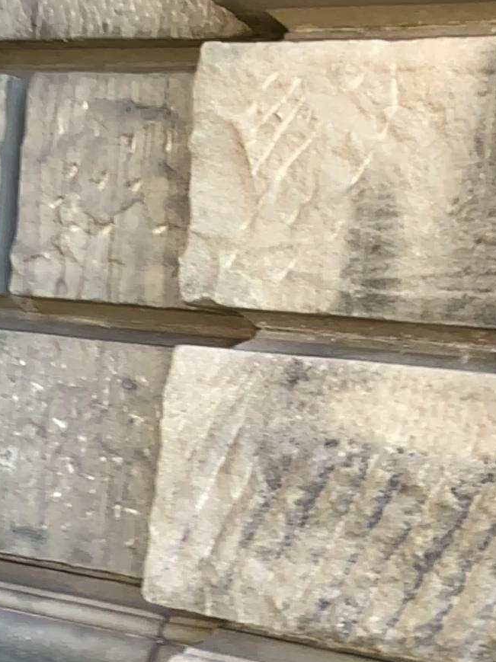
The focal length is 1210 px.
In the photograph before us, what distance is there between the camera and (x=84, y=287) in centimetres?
236

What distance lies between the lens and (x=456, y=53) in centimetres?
186

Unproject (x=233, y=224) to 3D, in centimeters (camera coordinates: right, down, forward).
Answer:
(-2, -17, 202)

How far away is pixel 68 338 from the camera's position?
2.40 metres

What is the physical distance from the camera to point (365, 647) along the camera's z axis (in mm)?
1880

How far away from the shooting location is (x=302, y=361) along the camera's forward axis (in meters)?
1.99

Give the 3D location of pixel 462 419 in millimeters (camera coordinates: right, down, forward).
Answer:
(321, 132, 1798)

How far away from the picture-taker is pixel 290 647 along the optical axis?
6.61 feet

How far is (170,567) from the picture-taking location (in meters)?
1.99

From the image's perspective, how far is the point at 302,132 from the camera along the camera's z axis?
197cm

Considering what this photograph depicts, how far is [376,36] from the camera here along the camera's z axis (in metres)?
2.02

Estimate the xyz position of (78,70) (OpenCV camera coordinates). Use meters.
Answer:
(-0.34, -0.53, 2.53)

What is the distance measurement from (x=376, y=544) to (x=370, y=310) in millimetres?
366
